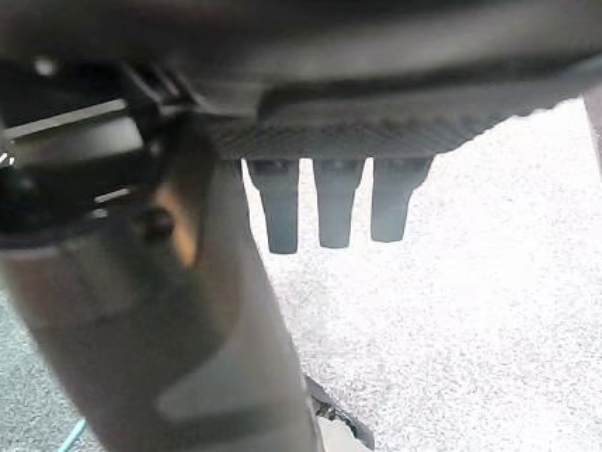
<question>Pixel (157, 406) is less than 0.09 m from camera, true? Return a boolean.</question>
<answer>true</answer>
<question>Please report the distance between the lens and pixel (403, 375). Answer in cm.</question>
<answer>roughly 52.2 cm</answer>
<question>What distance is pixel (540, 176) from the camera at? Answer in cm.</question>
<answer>roughly 62.9 cm</answer>
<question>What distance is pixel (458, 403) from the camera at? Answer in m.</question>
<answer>roughly 0.508 m</answer>
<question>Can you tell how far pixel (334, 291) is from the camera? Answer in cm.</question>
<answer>roughly 57.6 cm</answer>
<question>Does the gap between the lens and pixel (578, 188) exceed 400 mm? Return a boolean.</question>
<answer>true</answer>
